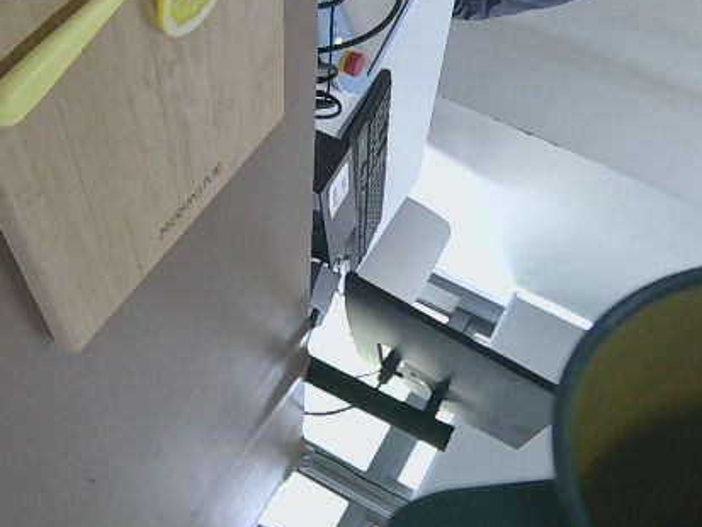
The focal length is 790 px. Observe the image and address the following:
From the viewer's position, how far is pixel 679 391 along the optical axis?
146 mm

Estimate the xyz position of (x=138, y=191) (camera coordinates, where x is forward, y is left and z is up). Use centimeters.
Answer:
(45.5, 12.2, 4.2)

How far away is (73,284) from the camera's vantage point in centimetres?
43.8

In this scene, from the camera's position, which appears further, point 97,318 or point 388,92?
point 388,92

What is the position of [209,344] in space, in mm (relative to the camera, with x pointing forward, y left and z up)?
(724, 129, -73)

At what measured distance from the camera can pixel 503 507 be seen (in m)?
0.12

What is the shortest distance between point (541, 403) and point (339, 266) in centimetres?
42.9

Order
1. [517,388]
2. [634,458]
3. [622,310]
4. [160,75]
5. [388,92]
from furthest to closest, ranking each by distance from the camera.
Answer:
[388,92] > [517,388] > [160,75] > [634,458] > [622,310]

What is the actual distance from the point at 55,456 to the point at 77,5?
0.33 meters

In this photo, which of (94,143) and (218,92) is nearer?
(94,143)

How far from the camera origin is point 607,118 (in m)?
2.34

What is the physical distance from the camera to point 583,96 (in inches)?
93.45

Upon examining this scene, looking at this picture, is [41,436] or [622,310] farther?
[41,436]

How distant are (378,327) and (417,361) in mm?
83

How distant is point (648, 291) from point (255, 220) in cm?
57.6

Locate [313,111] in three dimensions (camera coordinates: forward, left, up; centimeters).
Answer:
(69.3, 3.3, 13.4)

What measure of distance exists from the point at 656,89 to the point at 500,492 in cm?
246.3

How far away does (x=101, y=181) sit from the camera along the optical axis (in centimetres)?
41.5

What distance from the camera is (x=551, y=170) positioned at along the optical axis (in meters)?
2.39

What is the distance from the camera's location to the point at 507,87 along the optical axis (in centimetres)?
239.1

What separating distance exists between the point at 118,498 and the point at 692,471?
0.62m

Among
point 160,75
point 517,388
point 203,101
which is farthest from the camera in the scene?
point 517,388

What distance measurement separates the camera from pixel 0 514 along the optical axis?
0.52 metres
